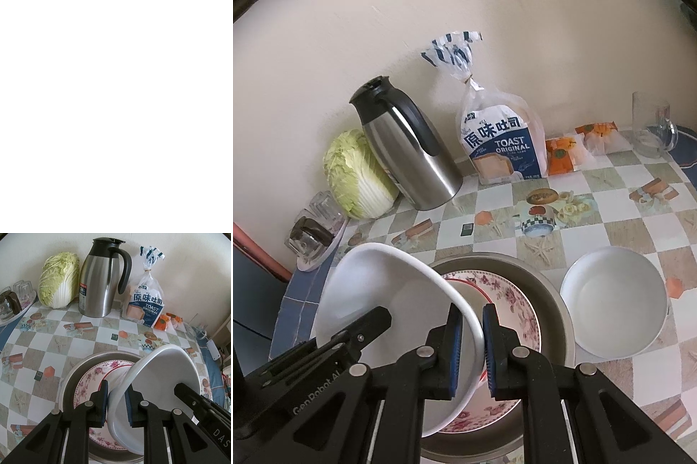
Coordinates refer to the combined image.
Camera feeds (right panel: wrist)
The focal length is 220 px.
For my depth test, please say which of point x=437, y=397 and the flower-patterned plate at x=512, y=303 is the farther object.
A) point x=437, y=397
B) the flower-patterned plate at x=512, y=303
B
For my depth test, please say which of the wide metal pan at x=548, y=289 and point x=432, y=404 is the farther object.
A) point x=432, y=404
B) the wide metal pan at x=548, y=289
B
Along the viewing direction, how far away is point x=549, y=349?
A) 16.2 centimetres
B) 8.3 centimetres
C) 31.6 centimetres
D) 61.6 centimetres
A
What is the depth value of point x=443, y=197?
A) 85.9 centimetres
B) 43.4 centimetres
B
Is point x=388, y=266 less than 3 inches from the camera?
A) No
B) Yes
A
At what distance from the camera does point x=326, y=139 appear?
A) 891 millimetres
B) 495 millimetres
B
